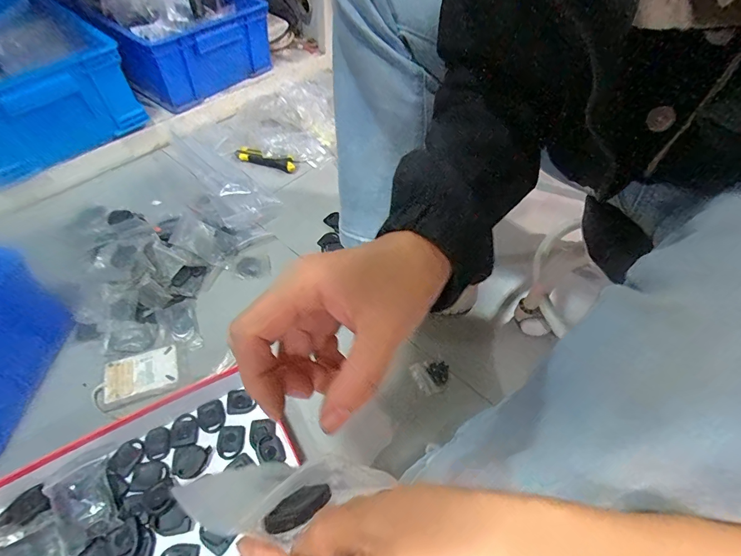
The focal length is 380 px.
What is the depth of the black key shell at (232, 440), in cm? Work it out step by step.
Endpoints: (230, 425), (230, 459)
True size ≈ 4.2 cm
Size in pixels = 459 − 425 = 34 px
Depth = focal length × true size ÷ size in pixels = 380 × 4.2 ÷ 34 = 46.9 cm
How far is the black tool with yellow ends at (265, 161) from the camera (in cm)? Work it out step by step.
Endpoints: (235, 151), (296, 167)
True size ≈ 13.3 cm
Size in pixels = √((296 − 235)² + (167 − 151)²) = 63 px
Depth = focal length × true size ÷ size in pixels = 380 × 13.3 ÷ 63 = 80.2 cm
